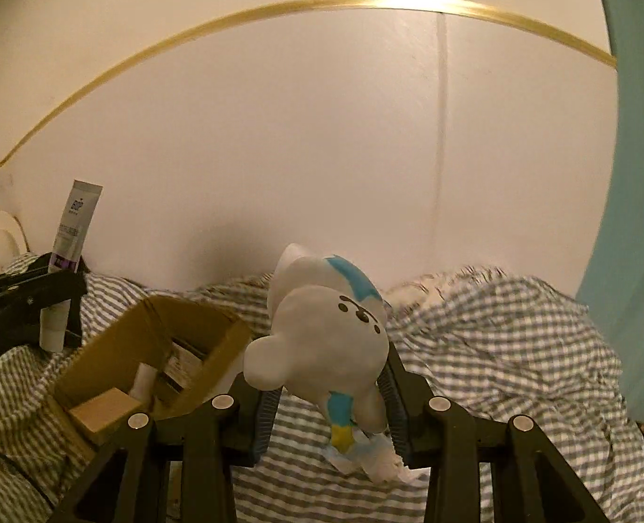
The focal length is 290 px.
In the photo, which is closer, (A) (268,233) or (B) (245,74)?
(B) (245,74)

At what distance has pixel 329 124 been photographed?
0.404 m

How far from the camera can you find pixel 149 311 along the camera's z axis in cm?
44.3

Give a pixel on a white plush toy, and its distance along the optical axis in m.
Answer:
(322,333), 0.077 m

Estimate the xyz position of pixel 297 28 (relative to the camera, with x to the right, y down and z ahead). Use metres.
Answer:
(-0.041, -0.356, 0.334)

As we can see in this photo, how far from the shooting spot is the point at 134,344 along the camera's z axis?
1.365ft

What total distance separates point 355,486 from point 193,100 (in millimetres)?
637

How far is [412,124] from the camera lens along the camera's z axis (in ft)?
1.244

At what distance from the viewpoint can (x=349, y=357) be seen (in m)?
0.077

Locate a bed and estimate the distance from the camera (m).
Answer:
[496, 333], 0.377 m

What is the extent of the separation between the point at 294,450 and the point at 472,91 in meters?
0.573

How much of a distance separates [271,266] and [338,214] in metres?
0.165

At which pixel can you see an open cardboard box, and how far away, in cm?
(152, 357), 44.6 cm

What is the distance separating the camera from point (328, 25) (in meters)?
0.324

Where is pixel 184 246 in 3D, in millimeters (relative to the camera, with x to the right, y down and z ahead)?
(-292, -34, 564)

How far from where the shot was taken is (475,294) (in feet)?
1.348

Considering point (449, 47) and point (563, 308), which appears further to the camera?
point (563, 308)

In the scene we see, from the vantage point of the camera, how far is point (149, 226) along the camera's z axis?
0.559 m

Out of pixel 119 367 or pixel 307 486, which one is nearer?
pixel 307 486

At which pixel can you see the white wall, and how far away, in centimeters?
(331, 145), 41.9 centimeters

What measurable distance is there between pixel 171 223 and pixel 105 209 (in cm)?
23.3
